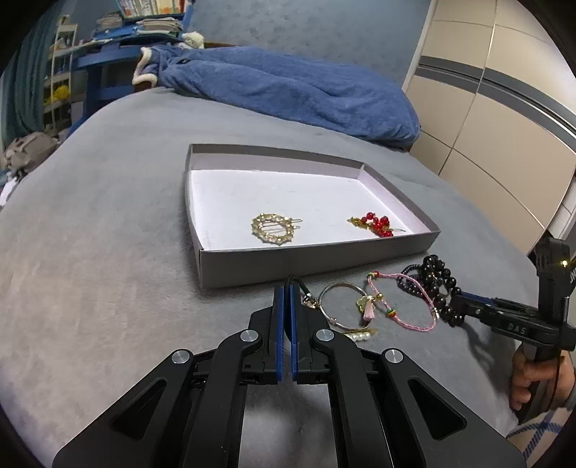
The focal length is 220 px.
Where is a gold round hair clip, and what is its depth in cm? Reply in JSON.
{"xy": [273, 229], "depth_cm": 20.4}
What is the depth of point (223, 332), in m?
0.121
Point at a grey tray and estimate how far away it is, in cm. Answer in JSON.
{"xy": [317, 260], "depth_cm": 15.9}
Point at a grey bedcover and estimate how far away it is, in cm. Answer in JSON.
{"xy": [100, 252], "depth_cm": 12.9}
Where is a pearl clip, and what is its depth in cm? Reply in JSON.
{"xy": [360, 336], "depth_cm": 14.0}
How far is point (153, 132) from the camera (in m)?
0.334
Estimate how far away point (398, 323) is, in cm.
15.9
